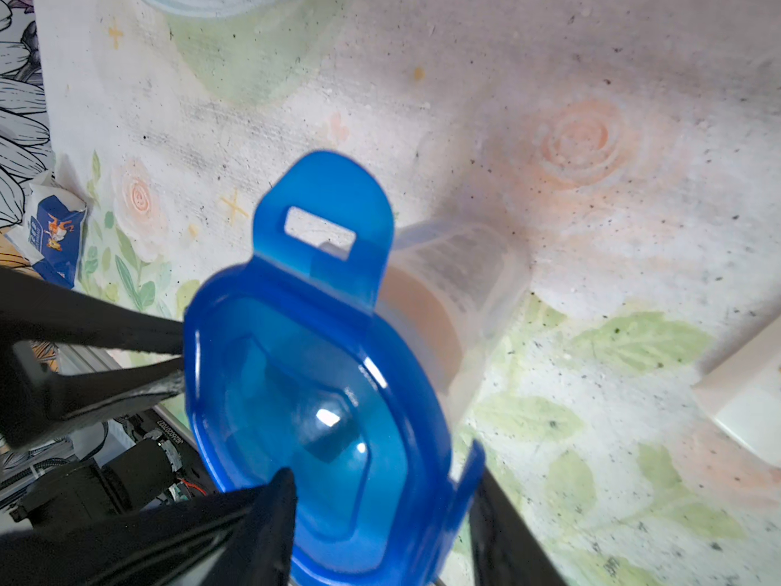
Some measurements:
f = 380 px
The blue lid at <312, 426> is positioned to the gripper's left.
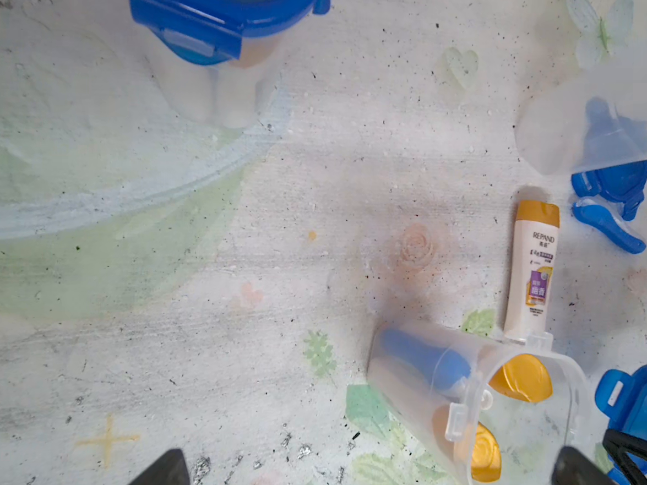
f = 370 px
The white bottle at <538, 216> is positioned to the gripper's right.
